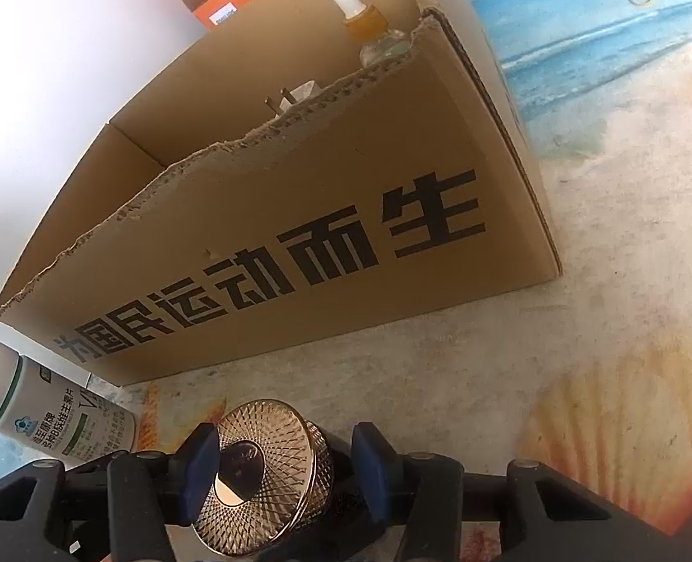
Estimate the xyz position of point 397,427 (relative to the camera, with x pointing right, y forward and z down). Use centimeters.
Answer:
(2.0, 16.9, 5.3)

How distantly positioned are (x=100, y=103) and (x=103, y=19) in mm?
280

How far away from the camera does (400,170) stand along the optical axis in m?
0.128

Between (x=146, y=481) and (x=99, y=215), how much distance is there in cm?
30.5

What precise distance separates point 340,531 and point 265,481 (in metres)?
0.027

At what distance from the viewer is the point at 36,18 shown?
0.830 m

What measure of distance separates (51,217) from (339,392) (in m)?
0.248

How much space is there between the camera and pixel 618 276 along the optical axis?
0.151 metres

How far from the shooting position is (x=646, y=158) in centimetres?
16.8

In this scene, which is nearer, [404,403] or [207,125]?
[404,403]

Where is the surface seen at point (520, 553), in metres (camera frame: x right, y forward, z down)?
(0.027, 0.058, 0.039)

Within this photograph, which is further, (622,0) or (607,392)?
(622,0)

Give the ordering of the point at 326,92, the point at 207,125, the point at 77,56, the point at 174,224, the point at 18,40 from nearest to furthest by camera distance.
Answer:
the point at 326,92, the point at 174,224, the point at 207,125, the point at 18,40, the point at 77,56

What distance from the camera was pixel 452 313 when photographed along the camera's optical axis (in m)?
0.184

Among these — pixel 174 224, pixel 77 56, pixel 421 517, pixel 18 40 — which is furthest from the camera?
pixel 77 56

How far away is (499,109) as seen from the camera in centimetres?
12.5

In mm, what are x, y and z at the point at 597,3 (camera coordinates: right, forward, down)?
(171, 242, -185)

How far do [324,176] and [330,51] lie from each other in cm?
21.1

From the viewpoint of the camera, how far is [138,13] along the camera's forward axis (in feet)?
3.610

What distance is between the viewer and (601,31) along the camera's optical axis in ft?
0.741

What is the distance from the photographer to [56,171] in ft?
2.763

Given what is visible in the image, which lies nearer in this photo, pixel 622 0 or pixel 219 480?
pixel 219 480

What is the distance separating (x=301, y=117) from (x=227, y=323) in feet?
0.393
